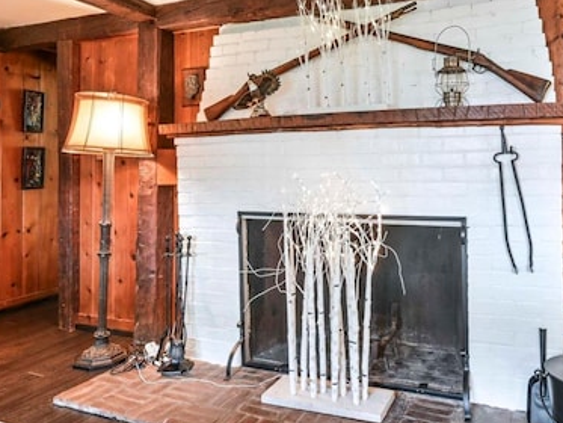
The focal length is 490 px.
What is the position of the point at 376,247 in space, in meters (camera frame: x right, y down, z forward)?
(0.47, 0.17, 2.38)

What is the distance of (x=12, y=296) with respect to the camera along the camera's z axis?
4.61 m

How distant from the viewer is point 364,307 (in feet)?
8.32

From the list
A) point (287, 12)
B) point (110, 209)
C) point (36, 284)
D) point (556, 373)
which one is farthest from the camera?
point (36, 284)

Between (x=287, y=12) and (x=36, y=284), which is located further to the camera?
(x=36, y=284)

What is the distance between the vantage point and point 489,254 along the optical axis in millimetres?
2339

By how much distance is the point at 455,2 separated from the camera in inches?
97.7

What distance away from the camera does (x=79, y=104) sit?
303 centimetres

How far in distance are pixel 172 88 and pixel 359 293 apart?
1.92 m

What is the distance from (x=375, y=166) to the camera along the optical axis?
2.60 metres

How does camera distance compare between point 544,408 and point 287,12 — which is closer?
point 544,408

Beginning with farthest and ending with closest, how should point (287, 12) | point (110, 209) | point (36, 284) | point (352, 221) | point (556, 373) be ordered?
point (36, 284)
point (110, 209)
point (287, 12)
point (352, 221)
point (556, 373)

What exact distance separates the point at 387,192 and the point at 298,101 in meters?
0.83

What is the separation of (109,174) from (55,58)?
222 centimetres

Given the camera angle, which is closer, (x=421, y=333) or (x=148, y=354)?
(x=421, y=333)

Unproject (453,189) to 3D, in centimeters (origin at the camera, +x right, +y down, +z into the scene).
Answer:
(88, -11, 241)

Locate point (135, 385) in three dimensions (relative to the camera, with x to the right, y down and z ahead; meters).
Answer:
(-0.78, 0.95, 2.92)

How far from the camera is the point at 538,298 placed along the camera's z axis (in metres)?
2.25

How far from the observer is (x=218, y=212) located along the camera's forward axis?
10.2 ft

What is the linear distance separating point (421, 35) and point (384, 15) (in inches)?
9.5

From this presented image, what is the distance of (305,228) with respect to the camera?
8.44ft

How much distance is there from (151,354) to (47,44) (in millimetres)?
2546

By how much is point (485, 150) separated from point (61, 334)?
10.8 ft
